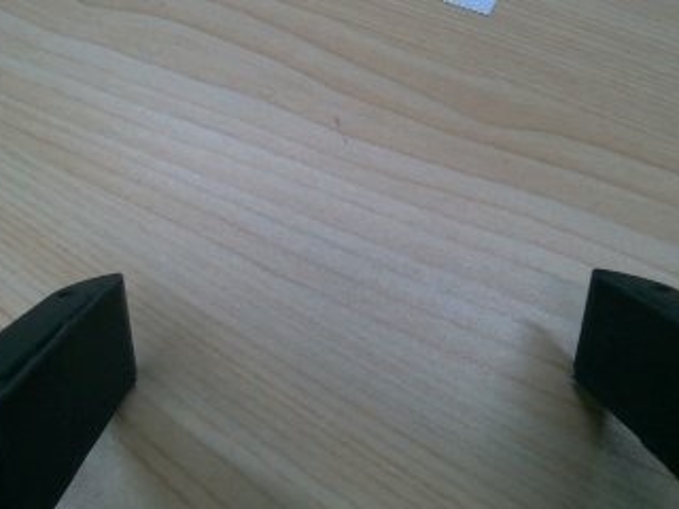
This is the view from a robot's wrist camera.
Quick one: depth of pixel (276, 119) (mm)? 134
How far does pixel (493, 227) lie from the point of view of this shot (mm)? 122
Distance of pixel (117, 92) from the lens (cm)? 13.8
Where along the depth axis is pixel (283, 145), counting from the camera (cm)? 13.0
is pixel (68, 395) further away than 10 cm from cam no
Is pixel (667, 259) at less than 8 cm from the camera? no
